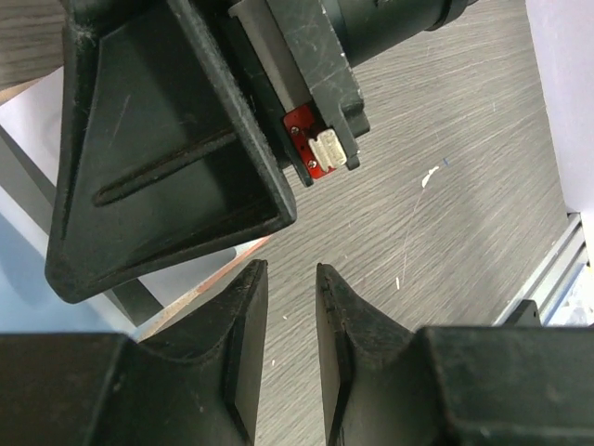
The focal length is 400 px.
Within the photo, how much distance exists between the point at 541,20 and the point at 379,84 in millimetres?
331

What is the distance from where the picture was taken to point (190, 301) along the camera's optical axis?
0.582 ft

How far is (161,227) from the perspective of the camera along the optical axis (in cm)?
10.9

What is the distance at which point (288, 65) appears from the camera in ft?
0.311

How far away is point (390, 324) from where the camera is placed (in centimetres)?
8.9

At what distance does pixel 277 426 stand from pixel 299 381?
2.5cm

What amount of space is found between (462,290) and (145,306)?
0.262 m

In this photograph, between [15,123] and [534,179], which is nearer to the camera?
[15,123]

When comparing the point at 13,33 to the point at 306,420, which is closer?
the point at 13,33

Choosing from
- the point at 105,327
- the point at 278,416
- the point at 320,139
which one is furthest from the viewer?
the point at 278,416

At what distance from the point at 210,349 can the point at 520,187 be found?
1.406ft

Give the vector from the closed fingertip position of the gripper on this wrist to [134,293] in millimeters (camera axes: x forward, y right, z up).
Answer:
(3, -60, -8)

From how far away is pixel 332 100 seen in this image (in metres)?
0.088

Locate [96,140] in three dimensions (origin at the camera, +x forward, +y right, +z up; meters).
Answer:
(0.100, -0.051, 0.021)

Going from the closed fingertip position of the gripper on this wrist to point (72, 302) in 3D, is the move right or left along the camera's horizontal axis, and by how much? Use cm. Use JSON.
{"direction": "left", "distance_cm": 6.4}

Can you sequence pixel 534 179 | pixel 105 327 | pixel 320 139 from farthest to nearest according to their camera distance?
pixel 534 179
pixel 105 327
pixel 320 139

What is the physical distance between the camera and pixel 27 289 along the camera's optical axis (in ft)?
0.458

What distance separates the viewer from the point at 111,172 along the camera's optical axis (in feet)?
0.340

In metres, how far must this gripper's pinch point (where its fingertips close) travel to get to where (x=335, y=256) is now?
0.092

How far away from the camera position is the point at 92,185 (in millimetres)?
105

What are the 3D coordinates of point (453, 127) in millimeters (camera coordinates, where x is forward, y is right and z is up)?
(334, 131, 79)

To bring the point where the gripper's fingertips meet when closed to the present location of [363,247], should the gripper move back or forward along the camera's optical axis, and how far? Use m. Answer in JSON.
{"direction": "forward", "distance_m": 0.104}

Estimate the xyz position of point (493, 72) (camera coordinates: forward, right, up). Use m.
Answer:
(0.390, 0.192, 0.147)

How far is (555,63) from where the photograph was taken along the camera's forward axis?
1.555 feet

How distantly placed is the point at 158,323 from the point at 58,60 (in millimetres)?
109

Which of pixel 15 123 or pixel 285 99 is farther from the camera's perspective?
pixel 15 123

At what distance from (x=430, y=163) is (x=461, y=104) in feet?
0.255
